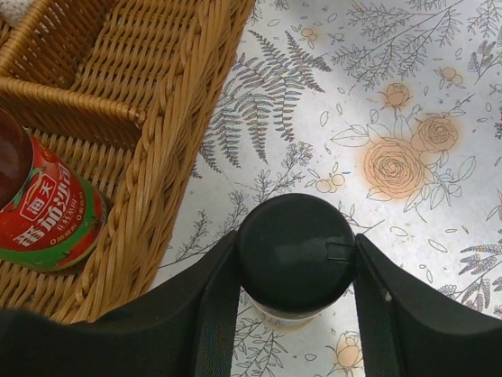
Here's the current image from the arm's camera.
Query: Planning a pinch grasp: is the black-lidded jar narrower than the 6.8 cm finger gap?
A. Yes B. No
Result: A
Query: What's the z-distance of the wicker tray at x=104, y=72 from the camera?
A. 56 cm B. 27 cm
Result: B
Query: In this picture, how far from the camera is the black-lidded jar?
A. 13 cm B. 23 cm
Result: A
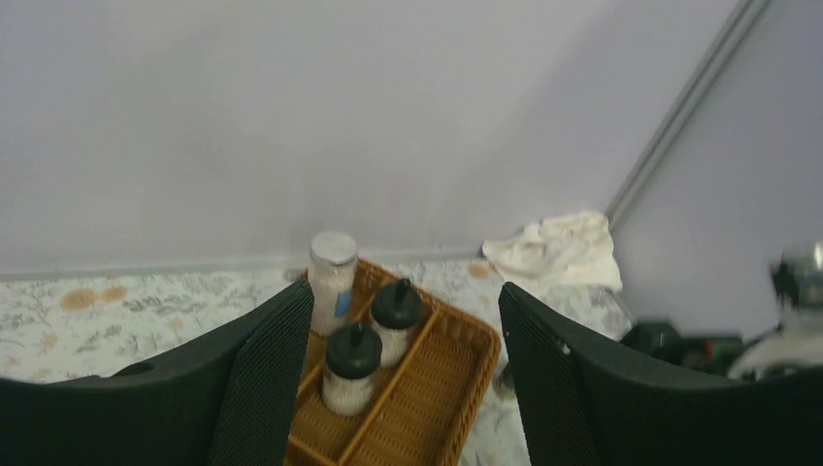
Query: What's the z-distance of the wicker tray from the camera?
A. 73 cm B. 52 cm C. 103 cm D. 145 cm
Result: B
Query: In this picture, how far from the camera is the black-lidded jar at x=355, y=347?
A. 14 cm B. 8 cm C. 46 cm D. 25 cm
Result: C
